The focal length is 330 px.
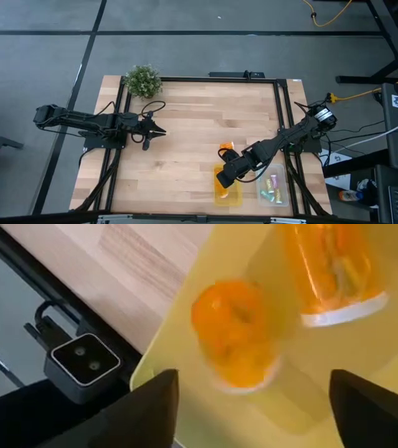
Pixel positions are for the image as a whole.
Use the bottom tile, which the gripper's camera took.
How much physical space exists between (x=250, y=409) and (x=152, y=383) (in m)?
0.178

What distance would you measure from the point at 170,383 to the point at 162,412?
1.1 centimetres

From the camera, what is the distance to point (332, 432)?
23.0 cm

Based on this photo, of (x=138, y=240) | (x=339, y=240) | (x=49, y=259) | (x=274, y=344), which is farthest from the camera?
(x=49, y=259)

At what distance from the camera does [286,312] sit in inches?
8.47

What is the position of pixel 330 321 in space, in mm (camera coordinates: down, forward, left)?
(-7, 157, -65)

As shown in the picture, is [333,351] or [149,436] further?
[333,351]

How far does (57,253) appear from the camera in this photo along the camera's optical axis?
307mm

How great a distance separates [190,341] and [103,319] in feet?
0.313

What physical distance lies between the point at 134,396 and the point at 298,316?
154 millimetres

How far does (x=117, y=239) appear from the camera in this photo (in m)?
0.263

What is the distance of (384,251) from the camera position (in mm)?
173

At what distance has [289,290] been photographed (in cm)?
20.8

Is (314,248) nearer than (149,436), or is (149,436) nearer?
(149,436)

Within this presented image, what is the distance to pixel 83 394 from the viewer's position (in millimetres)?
269

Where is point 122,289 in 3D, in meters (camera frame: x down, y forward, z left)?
(-0.039, 0.278, 0.062)

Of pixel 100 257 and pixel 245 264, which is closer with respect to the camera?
pixel 245 264

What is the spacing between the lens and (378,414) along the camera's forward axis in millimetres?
76

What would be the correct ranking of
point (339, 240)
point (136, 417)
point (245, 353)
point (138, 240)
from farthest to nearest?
point (138, 240) → point (245, 353) → point (339, 240) → point (136, 417)

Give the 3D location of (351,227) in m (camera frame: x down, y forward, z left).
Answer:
(-0.054, 0.156, -0.076)

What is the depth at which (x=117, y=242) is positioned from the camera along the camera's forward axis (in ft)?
0.867

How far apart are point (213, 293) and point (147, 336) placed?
4.09 inches
